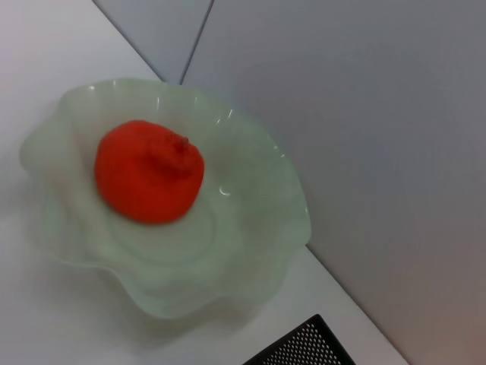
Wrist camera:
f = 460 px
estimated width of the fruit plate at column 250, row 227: 20.8 centimetres
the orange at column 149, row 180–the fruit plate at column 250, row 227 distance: 10.2 centimetres
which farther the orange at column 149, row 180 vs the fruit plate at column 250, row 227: The fruit plate
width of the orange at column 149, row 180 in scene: 8.4 centimetres
